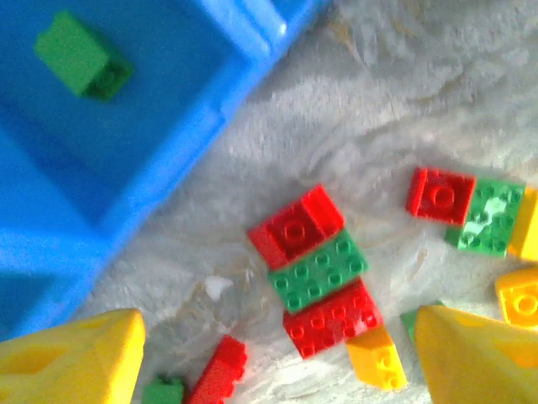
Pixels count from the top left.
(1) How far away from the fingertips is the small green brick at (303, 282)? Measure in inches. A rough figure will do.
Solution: approximately 5 in
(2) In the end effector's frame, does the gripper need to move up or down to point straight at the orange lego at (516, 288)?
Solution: down
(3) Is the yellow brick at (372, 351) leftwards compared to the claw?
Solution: no
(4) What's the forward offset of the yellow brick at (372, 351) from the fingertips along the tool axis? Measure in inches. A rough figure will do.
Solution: approximately 3 in
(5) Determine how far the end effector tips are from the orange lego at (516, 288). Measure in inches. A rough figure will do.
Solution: approximately 8 in
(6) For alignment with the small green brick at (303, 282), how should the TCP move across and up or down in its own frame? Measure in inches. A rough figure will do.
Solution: right by 1 in and down by 3 in
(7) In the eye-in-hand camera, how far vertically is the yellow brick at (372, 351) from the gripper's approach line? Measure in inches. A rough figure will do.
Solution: down by 4 in
